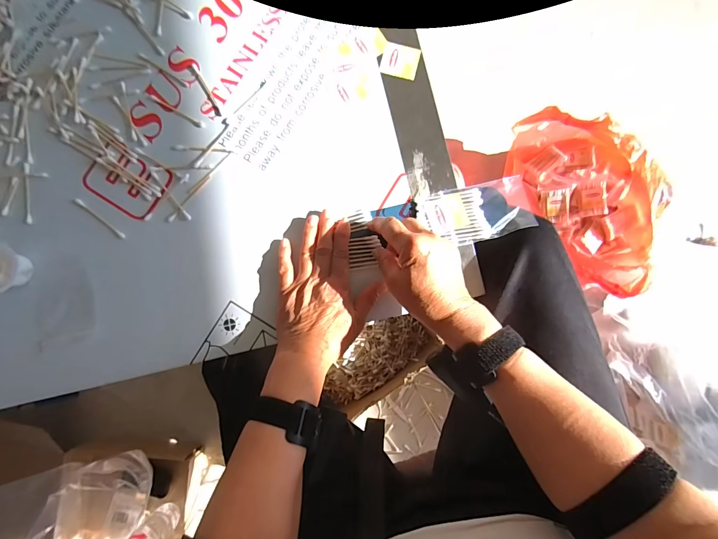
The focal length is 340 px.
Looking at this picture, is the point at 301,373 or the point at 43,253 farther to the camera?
the point at 43,253

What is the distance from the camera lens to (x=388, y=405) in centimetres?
81.2

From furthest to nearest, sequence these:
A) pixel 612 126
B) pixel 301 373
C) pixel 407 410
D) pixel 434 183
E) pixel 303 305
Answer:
pixel 407 410 > pixel 612 126 > pixel 434 183 > pixel 303 305 > pixel 301 373

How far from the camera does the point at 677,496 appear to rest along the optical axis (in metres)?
0.207

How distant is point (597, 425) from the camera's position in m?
0.240

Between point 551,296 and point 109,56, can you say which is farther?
point 109,56

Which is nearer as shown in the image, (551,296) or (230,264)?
(551,296)

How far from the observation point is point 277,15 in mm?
417

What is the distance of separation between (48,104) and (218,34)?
215 millimetres

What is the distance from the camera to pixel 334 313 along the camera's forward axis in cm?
35.4

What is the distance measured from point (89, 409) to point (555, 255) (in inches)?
37.99

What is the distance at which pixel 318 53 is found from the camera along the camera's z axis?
0.413m

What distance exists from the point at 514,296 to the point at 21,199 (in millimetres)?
570

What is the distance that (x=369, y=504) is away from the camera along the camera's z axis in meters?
0.306

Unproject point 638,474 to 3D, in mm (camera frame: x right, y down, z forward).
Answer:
(180, 132, 218)

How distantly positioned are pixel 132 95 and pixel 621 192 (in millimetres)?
917

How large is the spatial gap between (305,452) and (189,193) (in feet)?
1.008

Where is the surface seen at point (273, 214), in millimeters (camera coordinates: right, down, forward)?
(-100, -64, 398)

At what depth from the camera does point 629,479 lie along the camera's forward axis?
22.1 centimetres

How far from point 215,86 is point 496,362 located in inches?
16.95

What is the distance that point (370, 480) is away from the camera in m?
0.332

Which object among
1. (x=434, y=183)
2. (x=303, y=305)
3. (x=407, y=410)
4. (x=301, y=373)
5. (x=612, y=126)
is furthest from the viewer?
(x=407, y=410)

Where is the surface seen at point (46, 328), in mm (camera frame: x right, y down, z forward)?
(-351, 67, 382)
